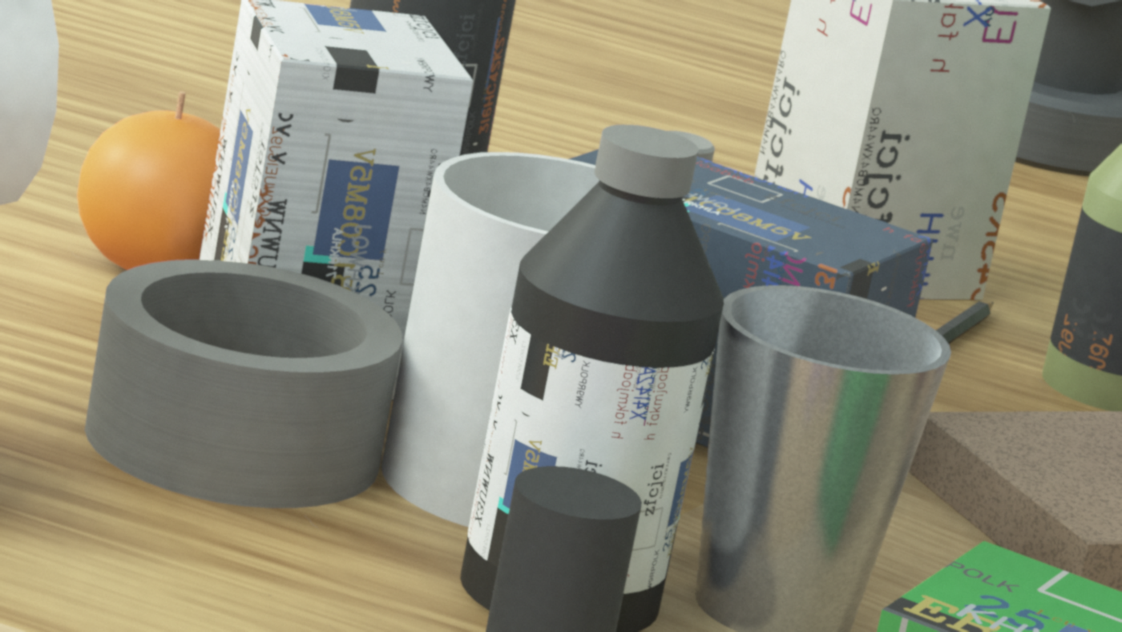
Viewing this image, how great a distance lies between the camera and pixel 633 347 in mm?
1166

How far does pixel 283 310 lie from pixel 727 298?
0.177 meters

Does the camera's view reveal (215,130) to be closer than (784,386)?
No

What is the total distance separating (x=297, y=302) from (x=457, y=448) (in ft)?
0.299

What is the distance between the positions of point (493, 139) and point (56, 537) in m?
0.519

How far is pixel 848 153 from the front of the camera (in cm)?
154.7

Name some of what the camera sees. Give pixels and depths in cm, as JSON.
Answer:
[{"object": "bottle", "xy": [607, 358], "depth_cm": 116.7}]

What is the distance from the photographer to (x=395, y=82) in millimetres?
1320

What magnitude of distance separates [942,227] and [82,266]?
361 mm

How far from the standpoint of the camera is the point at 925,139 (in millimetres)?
1552

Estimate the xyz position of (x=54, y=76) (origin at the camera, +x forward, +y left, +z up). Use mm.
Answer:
(1162, 152, 72)

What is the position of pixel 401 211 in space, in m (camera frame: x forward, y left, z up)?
(1.338, 0.055, 0.036)

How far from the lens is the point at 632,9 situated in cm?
193.7

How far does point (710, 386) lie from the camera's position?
136.6 cm

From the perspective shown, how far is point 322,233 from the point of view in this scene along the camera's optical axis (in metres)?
1.334

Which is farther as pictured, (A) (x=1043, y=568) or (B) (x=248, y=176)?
(B) (x=248, y=176)

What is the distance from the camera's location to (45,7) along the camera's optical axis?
1.163 m
